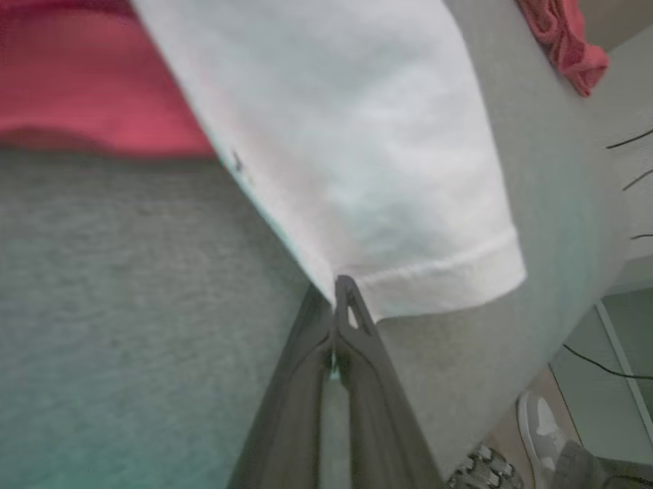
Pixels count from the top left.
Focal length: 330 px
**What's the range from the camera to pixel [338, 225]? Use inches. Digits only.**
3.9

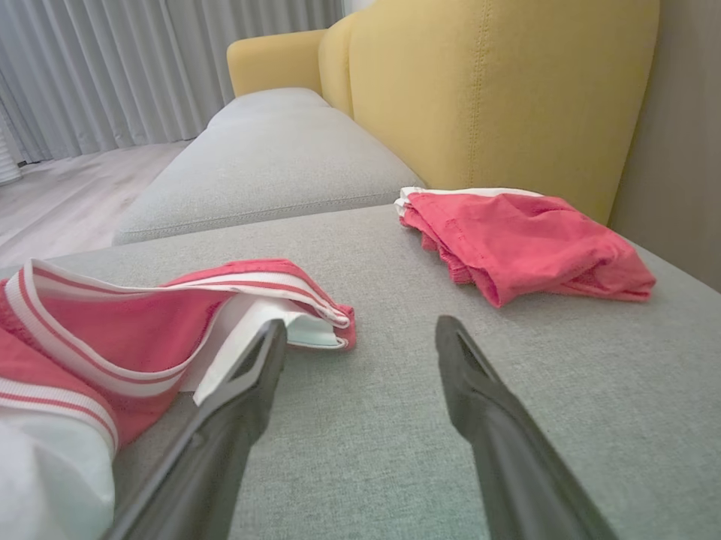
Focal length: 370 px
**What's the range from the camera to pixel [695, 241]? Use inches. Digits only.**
21.2

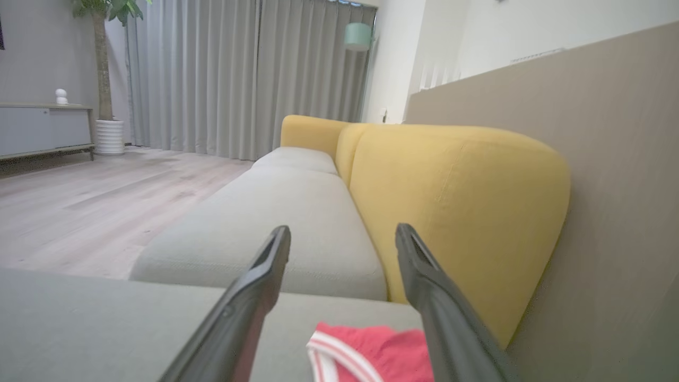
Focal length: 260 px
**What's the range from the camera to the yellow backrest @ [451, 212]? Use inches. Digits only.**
19.9

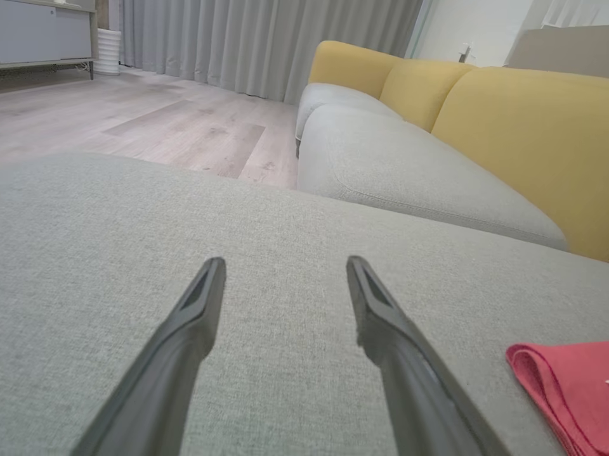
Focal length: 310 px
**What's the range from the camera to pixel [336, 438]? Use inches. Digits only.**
6.1

